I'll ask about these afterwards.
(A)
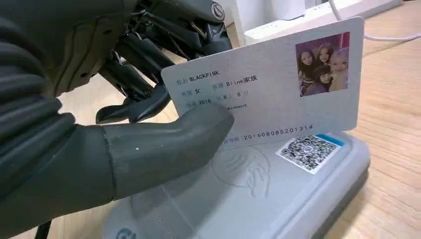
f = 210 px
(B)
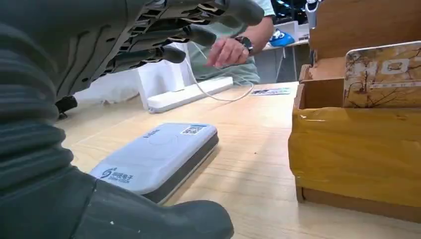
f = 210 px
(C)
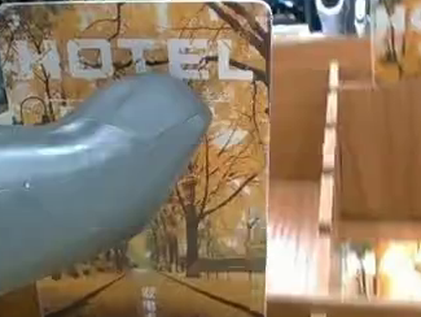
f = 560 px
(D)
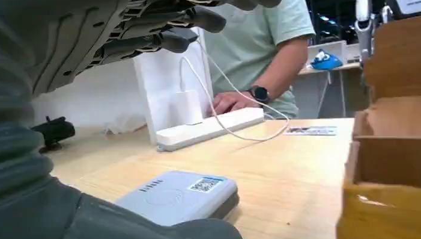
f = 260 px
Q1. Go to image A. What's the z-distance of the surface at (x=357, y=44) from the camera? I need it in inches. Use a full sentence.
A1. The picture puts the surface at (x=357, y=44) at a depth of 3.4 in.

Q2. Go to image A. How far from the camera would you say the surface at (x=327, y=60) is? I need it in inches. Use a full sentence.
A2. The surface at (x=327, y=60) has a depth from the camera of 3.6 in.

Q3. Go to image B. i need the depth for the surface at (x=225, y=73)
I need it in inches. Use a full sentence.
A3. From the lens, the surface at (x=225, y=73) is about 29.4 in away.

